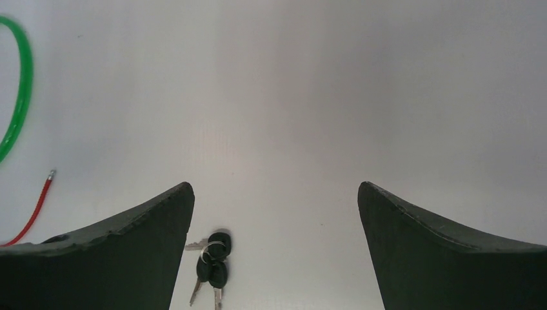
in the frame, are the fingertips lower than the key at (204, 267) No.
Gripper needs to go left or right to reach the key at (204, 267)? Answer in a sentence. With respect to the fingers, the key at (204, 267) is located on the left.
